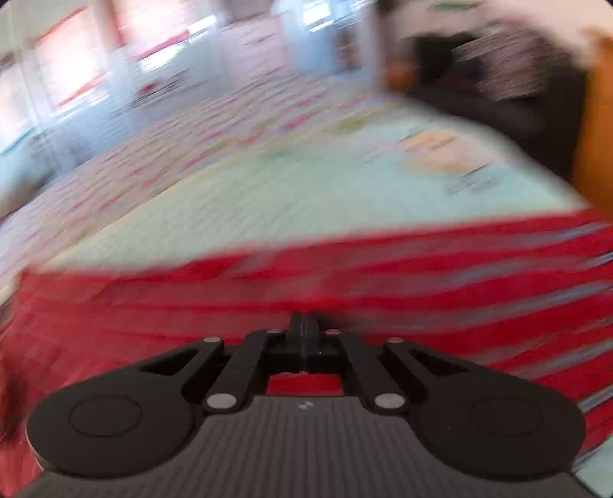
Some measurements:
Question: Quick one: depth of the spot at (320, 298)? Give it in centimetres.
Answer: 15.1

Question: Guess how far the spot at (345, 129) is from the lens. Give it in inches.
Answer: 13.7

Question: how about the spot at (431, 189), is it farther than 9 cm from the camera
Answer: yes

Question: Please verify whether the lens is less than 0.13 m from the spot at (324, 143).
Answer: no

